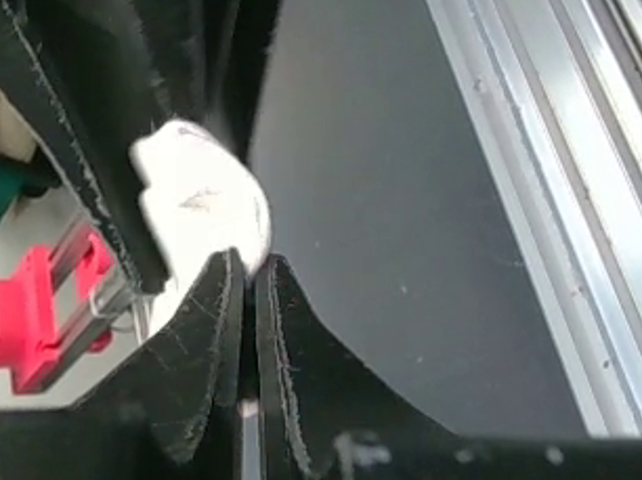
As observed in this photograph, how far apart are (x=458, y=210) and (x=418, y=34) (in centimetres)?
11.1

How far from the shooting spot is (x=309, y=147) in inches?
23.03

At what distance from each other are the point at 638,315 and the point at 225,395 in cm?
32.3

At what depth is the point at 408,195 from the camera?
49.8cm

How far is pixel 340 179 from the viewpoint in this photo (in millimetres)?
553

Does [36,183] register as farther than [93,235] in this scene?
Yes

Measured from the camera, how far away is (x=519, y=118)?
427 millimetres

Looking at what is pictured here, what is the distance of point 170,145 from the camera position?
14.5 cm

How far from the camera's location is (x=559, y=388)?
1.342ft

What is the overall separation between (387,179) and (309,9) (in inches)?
6.08

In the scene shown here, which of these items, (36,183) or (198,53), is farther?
(36,183)

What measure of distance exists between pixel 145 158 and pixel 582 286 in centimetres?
29.3

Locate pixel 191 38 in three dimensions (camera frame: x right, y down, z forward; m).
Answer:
(-0.022, -0.035, 0.140)

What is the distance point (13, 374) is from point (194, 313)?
1.022 metres

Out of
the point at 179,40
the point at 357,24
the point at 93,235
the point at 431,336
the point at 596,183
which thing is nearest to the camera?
the point at 179,40

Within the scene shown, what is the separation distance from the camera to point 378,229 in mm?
521

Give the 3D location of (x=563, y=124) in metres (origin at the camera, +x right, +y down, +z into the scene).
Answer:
(0.117, -0.057, 0.405)

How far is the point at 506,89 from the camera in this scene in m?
0.434

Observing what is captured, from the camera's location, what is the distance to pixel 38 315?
3.278ft

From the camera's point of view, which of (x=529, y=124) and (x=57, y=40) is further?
(x=529, y=124)

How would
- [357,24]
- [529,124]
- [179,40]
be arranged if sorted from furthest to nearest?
[357,24] > [529,124] > [179,40]

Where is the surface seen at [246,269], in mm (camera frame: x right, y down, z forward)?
(-12, 5, 134)

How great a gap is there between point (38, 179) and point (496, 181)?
5.957 feet
